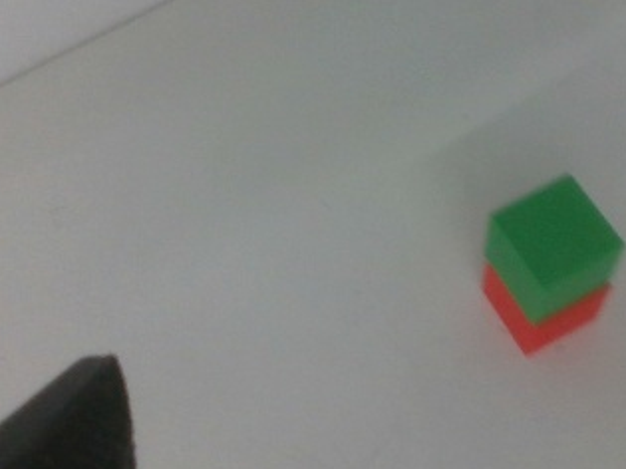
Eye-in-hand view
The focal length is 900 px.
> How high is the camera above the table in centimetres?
51.0 cm
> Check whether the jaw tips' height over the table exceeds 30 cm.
yes
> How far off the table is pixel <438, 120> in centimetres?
0.0 cm
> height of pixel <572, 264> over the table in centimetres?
10.9 cm
